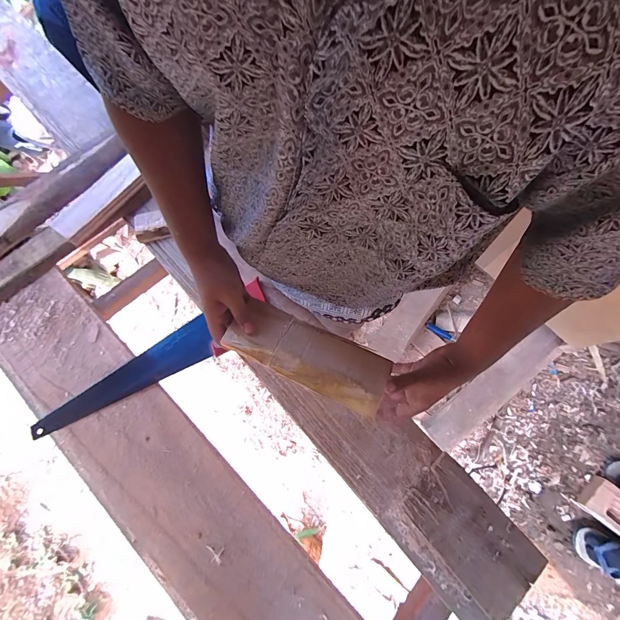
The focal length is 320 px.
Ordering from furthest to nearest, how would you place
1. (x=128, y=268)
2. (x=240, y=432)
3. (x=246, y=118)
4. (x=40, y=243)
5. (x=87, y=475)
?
(x=128, y=268), (x=240, y=432), (x=40, y=243), (x=87, y=475), (x=246, y=118)

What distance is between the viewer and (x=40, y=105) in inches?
30.84

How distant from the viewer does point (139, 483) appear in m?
0.53

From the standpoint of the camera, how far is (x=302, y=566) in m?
0.50

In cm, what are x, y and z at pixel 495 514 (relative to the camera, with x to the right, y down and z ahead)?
(28.9, 31.9, 49.9)

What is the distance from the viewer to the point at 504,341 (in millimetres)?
410

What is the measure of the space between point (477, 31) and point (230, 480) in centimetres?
61.2

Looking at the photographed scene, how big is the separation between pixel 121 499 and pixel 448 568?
539mm

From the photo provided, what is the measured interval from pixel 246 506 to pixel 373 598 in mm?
1243

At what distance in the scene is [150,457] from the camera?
1.795ft

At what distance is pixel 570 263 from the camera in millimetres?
281

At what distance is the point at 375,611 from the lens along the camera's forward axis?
132.3 cm

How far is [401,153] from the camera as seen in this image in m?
0.20

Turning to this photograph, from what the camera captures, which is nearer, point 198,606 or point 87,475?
point 198,606

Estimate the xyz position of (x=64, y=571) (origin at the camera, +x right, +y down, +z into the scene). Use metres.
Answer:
(-1.417, 1.509, 1.840)

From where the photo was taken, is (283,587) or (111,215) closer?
(283,587)

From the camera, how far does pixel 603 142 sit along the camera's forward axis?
18.1 centimetres

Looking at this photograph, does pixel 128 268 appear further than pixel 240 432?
Yes

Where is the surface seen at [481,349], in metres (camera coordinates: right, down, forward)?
(0.228, 0.052, 0.424)

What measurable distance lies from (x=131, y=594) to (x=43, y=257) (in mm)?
2073

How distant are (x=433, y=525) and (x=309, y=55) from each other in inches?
23.53

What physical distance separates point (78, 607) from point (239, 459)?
5.024 feet

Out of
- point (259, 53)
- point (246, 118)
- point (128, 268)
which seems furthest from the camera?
point (128, 268)
